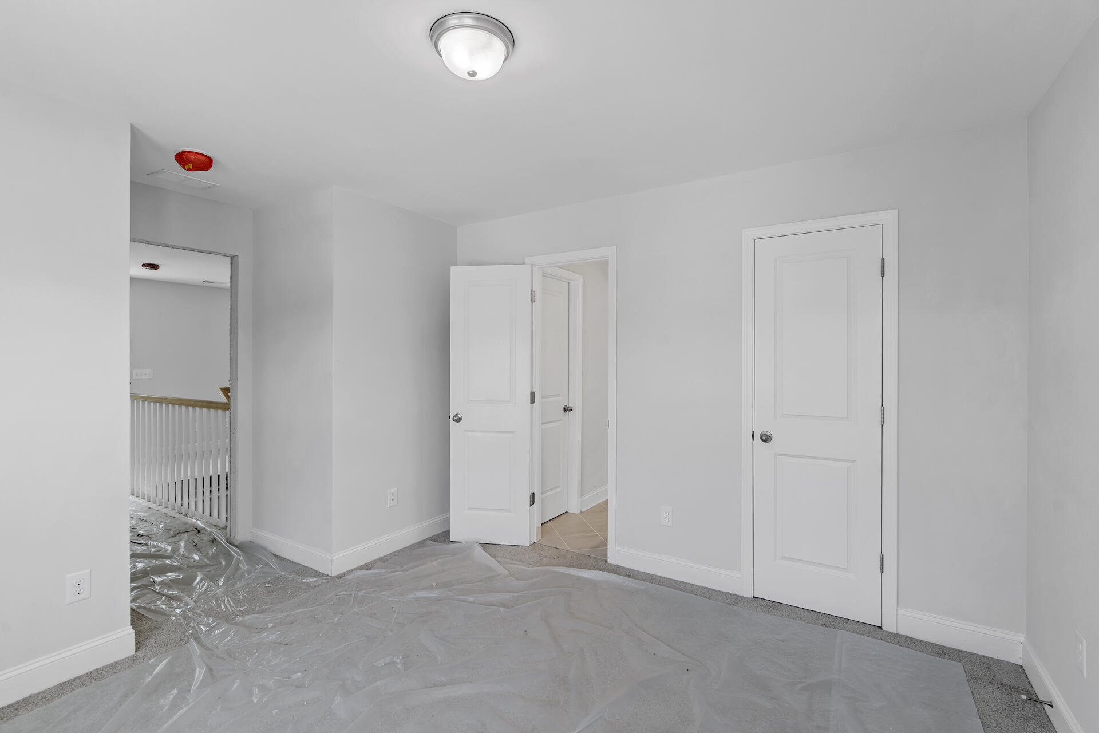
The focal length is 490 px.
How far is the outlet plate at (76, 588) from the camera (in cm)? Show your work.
Edges: (78, 571), (78, 601)
True span ≈ 12.5 cm
Apparent span = 601 − 571 = 30 px
Depth = focal length × true span / apparent span = 490 × 12.5 / 30 = 204.2 cm
